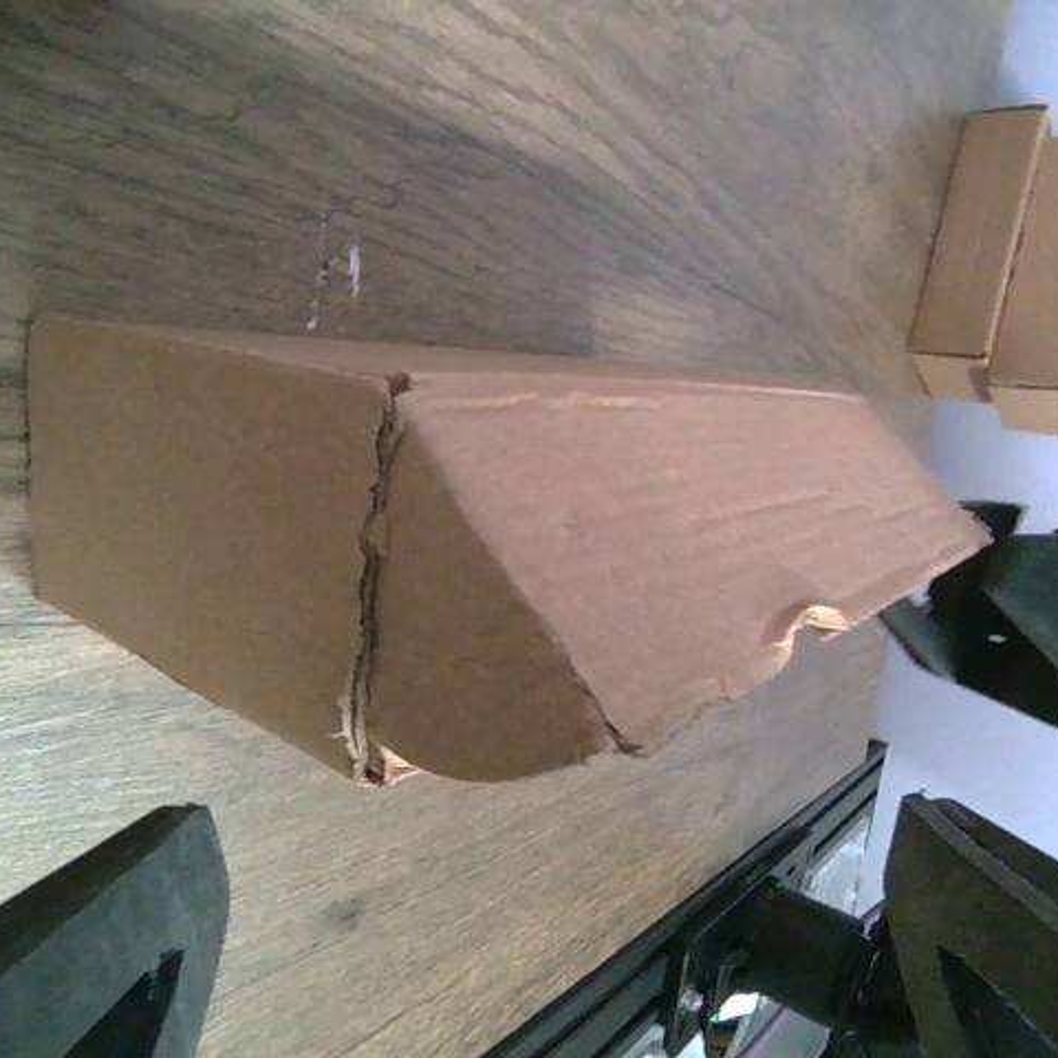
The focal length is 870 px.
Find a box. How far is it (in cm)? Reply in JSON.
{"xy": [999, 144], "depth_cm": 59.5}
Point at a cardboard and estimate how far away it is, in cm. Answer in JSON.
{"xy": [461, 563], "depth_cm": 9.4}
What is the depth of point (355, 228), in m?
0.203
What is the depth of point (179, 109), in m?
0.164
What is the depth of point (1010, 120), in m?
0.594
